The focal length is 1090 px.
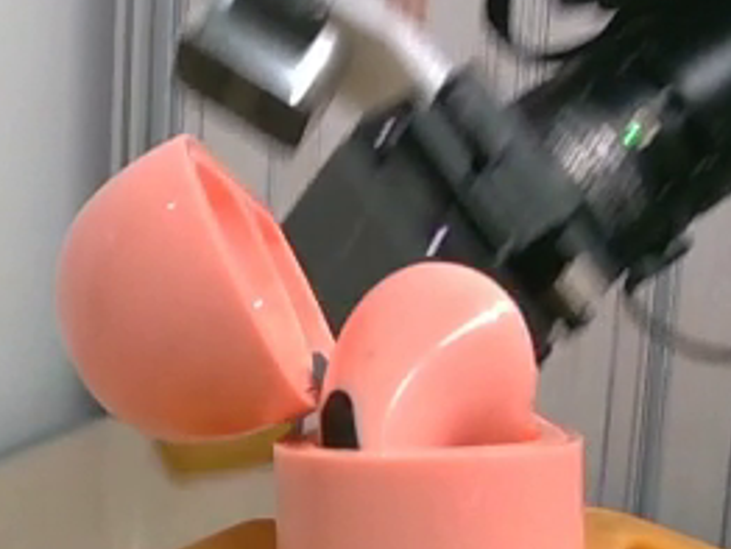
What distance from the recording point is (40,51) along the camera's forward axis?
3.099 feet

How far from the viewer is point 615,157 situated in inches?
10.56

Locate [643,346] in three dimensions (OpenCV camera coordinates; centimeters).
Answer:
(20.9, 5.4, 81.7)

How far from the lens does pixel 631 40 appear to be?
289mm

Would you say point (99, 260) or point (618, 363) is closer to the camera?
point (99, 260)

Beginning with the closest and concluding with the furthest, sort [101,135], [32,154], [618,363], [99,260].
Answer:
[99,260] → [618,363] → [32,154] → [101,135]

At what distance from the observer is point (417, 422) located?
7.2cm

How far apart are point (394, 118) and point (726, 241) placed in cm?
59.9

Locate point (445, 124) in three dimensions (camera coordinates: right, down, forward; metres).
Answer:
(0.018, -0.033, 0.236)

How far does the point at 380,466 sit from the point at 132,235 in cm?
2.2

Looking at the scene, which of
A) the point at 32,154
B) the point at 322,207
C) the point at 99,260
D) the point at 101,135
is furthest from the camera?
the point at 101,135

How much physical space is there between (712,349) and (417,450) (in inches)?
30.23

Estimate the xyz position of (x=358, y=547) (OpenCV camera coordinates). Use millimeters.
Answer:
(0, 16, 67)

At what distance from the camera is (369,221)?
0.714 ft

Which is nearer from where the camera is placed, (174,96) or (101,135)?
(174,96)

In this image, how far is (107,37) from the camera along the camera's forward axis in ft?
3.33

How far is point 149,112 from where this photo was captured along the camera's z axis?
3.208ft

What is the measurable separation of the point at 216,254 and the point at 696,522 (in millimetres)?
812

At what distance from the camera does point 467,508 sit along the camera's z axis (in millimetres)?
66

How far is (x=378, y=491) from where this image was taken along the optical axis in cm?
6.6

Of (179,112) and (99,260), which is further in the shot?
(179,112)

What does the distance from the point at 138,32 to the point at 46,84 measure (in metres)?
0.09
